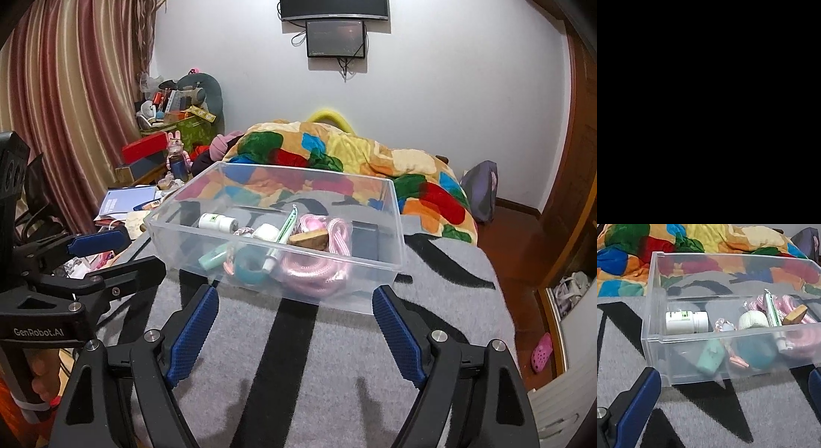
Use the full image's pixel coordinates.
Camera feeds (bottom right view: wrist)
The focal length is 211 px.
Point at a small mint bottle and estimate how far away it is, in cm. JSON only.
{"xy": [711, 361], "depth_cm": 18.3}
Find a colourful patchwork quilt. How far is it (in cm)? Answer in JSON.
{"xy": [627, 236], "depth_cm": 58.8}
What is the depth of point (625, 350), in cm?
21.6
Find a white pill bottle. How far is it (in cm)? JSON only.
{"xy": [686, 322], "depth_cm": 23.0}
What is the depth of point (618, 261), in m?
0.560
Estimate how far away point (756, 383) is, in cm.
21.5
